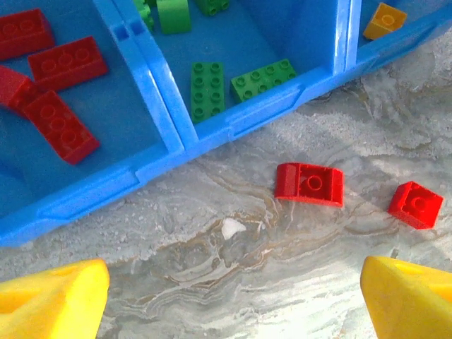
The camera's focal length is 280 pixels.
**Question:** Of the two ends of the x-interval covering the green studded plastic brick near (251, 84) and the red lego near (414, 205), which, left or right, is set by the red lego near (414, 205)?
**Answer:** Right.

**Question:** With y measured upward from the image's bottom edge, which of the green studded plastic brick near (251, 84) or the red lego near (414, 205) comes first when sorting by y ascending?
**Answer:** The red lego.

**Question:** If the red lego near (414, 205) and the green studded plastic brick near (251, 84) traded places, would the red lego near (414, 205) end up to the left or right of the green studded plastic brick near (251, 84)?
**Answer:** Left.

